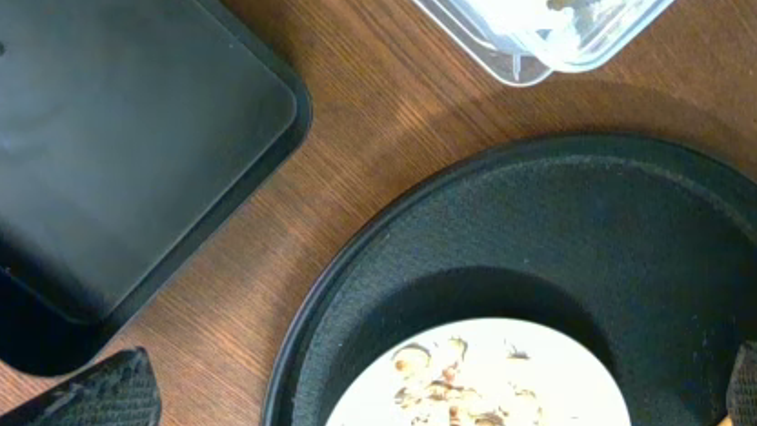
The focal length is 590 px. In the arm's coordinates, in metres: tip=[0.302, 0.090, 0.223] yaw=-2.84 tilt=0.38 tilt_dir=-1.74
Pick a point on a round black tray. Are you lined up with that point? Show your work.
Round black tray: pixel (603, 237)
Where the gripper would land: (373, 181)
Gap right in the image ≈ 0.135 m
Gap up in the image ≈ -0.036 m
Image right, in the arm's axes = (cos(yaw), sin(yaw)) = (cos(-2.84), sin(-2.84)) = (-0.955, -0.297)
Image up, in the arm's axes = (-sin(yaw), cos(yaw)) = (0.297, -0.955)
Move = gap right · image right + gap up · image up = 0.135 · (-0.955, -0.297) + (-0.036) · (0.297, -0.955) = (-0.140, -0.006) m
Goal = tip + move = (0.302, 0.090) + (-0.140, -0.006) = (0.162, 0.084) m
Distance to move = √((-0.140)² + (-0.006)²) = 0.140 m
Lined up (within 0.02 m)? 0.140 ≥ 0.02, so no
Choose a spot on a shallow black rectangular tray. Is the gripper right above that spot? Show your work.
Shallow black rectangular tray: pixel (90, 113)
Where the gripper would land: (373, 181)
Gap right in the image ≈ -0.140 m
Gap up in the image ≈ 0.036 m
Image right, in the arm's axes = (cos(yaw), sin(yaw)) = (cos(-2.84), sin(-2.84)) = (-0.955, -0.297)
Image up, in the arm's axes = (-sin(yaw), cos(yaw)) = (0.297, -0.955)
Move = gap right · image right + gap up · image up = -0.140 · (-0.955, -0.297) + 0.036 · (0.297, -0.955) = (0.144, 0.007) m
Goal = tip + move = (0.302, 0.090) + (0.144, 0.007) = (0.446, 0.097) m
Distance to move = √(0.144² + 0.007²) = 0.144 m
Lined up (within 0.02 m)? 0.144 ≥ 0.02, so no
